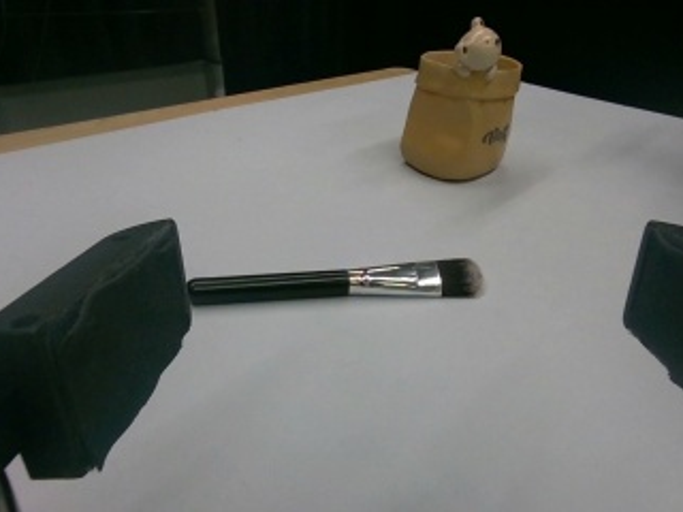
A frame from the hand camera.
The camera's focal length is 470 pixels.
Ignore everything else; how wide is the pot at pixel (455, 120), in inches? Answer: 2.9 in
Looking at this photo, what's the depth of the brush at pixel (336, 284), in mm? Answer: 219 mm
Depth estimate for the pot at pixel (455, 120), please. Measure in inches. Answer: 12.6 in
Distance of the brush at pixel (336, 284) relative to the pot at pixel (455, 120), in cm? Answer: 16.6 cm
